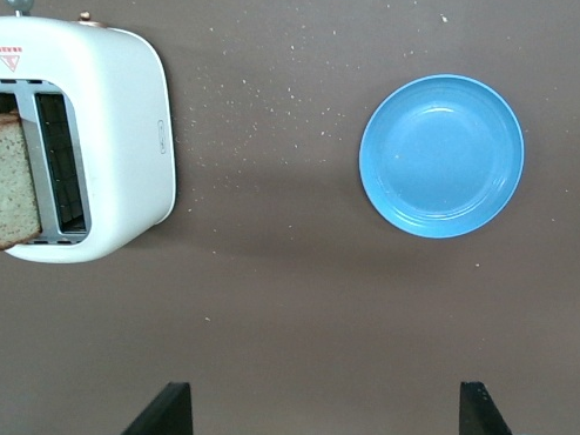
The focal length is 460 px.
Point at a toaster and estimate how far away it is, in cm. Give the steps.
Position in the image: (85, 82)
Edges: (62, 20), (89, 260)
Apparent span = sqrt((89 - 62)^2 + (260 - 20)^2) = 242 px
Actual span: about 21.6 cm
Distance = focal length * actual span / apparent span = 460 * 21.6 / 242 = 41.1 cm
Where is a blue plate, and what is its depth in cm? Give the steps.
Position in the image: (442, 149)
Edges: (359, 155), (523, 155)
Apparent span = 523 - 359 = 164 px
Actual span: about 19.7 cm
Distance = focal length * actual span / apparent span = 460 * 19.7 / 164 = 55.3 cm
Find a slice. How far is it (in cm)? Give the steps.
Position in the image: (8, 223)
Edges: (8, 114), (8, 247)
Apparent span = 247 - 114 = 133 px
Actual span: about 11.4 cm
Distance = focal length * actual span / apparent span = 460 * 11.4 / 133 = 39.4 cm
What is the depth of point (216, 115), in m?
0.55
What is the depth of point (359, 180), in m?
0.58
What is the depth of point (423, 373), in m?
0.67
